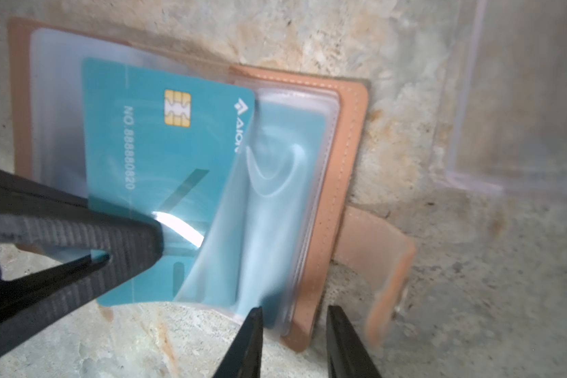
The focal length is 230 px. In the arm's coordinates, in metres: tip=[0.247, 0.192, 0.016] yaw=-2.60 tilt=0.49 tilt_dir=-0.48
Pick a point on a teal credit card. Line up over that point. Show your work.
Teal credit card: pixel (166, 124)
Where the gripper would land: (301, 307)
Offset right in the image ≈ -0.045 m
Offset up in the image ≈ 0.071 m
Image right, in the arm's axes = (cos(yaw), sin(yaw)) = (cos(-2.60), sin(-2.60)) = (-0.857, -0.516)
Image up, in the arm's axes = (-sin(yaw), cos(yaw)) = (0.516, -0.857)
Move = offset right · image right + offset up · image up = -0.045 · (-0.857, -0.516) + 0.071 · (0.516, -0.857) = (0.075, -0.038) m
Target = tip + move = (0.247, 0.192) + (0.075, -0.038) = (0.322, 0.154) m
Distance to move = √(0.075² + (-0.038)²) = 0.084 m
Lined up already (within 0.02 m)? 0.084 ≥ 0.02, so no
